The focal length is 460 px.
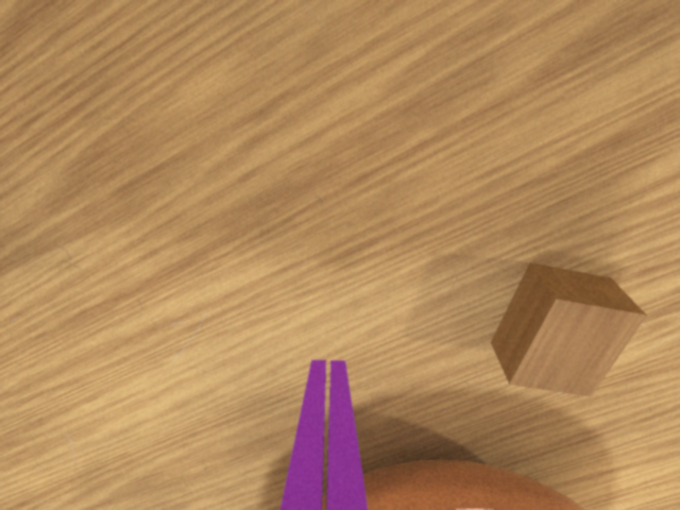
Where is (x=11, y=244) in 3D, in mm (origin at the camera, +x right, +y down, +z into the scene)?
(-105, -3, 146)

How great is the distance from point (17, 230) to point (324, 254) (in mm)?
96

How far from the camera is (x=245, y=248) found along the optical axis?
14.8 cm

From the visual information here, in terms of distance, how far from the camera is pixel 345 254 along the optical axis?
0.490ft

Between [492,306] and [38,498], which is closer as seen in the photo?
[492,306]

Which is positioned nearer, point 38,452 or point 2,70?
point 2,70

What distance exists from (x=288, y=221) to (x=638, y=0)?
0.356ft

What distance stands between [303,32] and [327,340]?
0.334 ft

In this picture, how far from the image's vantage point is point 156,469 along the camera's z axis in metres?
0.20

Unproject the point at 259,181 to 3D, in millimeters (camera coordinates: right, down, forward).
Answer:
(-24, -22, 136)

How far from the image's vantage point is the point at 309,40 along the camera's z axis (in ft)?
0.39

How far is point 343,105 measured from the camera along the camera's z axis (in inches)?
4.94

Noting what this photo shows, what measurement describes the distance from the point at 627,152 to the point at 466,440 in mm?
130

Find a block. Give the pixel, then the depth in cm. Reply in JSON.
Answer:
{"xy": [564, 329], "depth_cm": 14.0}

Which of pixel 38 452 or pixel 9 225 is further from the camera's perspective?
pixel 38 452

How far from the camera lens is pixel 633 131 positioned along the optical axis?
0.13 m

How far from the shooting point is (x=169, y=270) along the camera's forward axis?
151 millimetres

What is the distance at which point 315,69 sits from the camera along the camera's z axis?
4.76 inches
